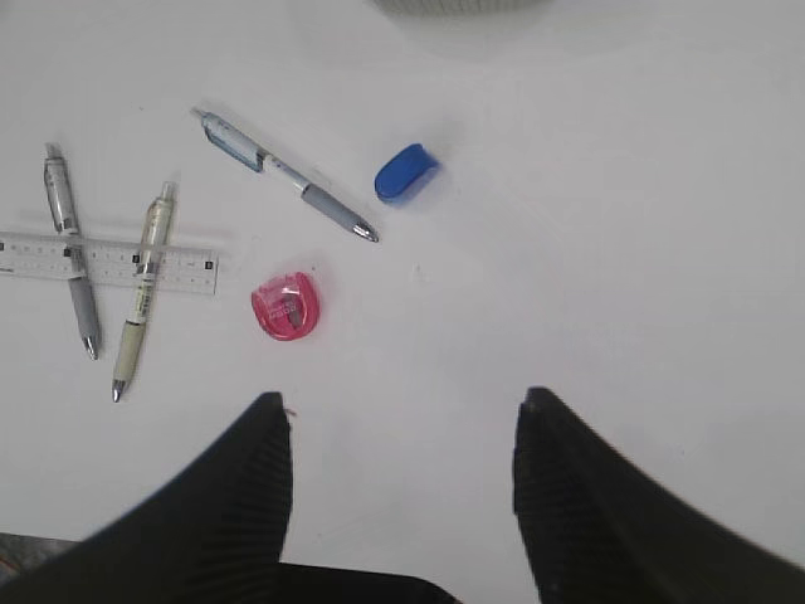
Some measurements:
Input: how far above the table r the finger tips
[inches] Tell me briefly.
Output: I'd estimate 10.3 inches.
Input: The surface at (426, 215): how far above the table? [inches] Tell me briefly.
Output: It's 0.0 inches up.
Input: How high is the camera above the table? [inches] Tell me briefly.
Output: The camera is at 15.0 inches.
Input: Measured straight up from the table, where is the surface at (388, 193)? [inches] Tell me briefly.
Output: Its height is 1.4 inches.
